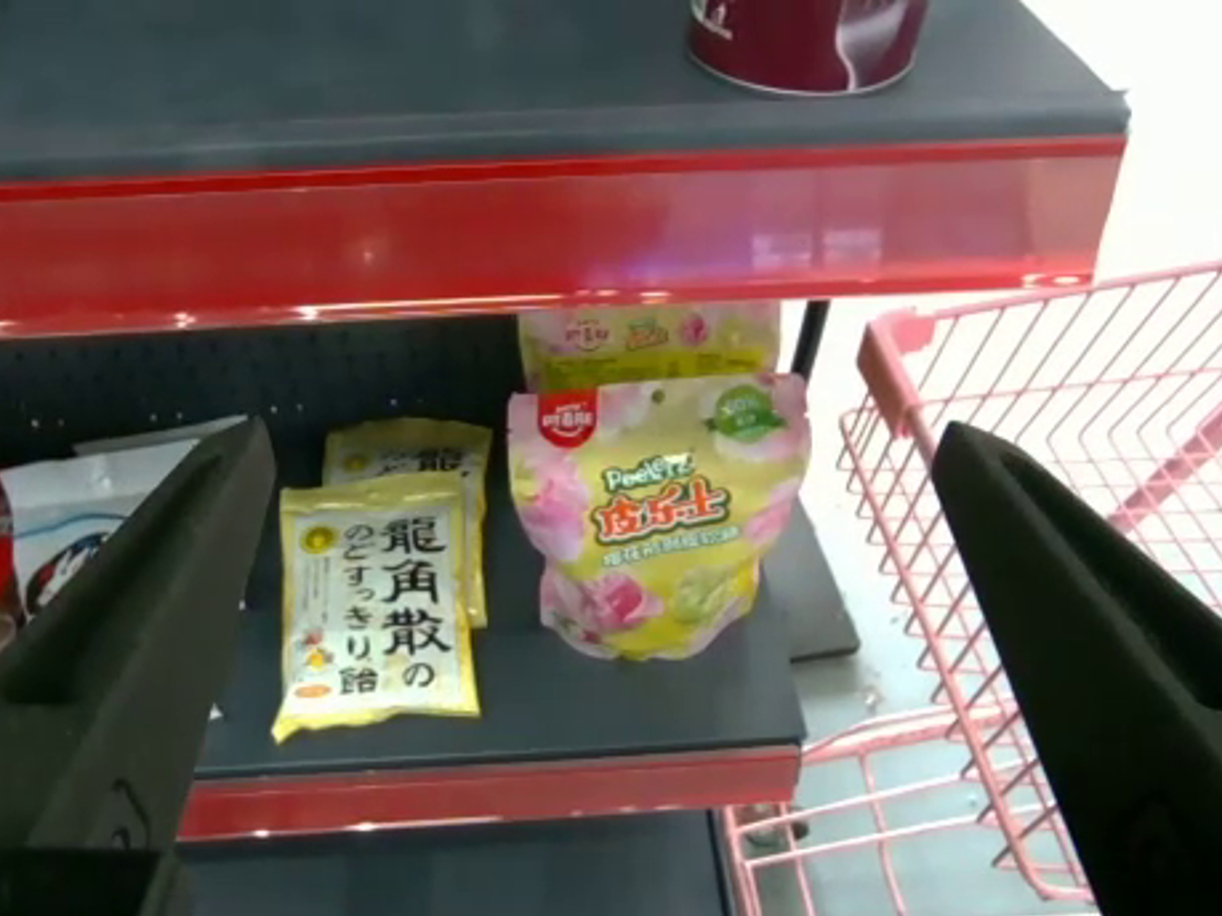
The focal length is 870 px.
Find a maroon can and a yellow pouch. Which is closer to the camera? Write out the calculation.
Maroon can: pixel (821, 49), depth ≈ 22.6 cm
Yellow pouch: pixel (379, 664), depth ≈ 56.5 cm
Comparison: 22.6 < 56.5
Closer: maroon can
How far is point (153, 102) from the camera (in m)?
0.234
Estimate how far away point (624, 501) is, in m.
0.499
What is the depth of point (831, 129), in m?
0.223
